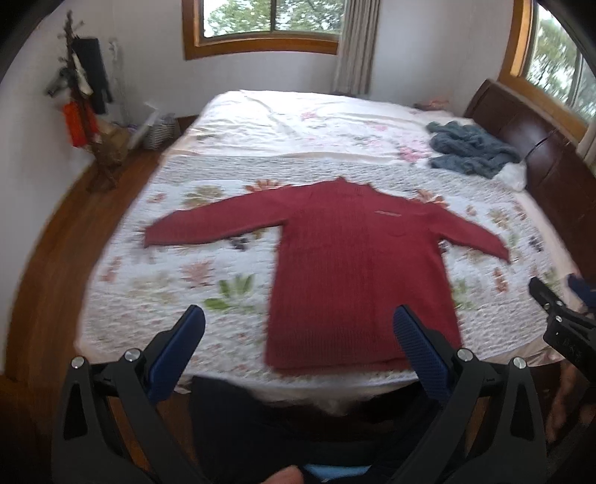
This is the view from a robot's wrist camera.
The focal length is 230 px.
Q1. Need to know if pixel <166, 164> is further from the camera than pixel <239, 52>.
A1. no

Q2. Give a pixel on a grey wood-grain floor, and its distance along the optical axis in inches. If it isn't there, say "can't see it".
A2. can't see it

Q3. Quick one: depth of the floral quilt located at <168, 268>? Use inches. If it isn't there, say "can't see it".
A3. 19.7

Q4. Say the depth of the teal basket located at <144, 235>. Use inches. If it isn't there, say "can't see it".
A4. can't see it

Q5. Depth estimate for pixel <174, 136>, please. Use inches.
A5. 72.9

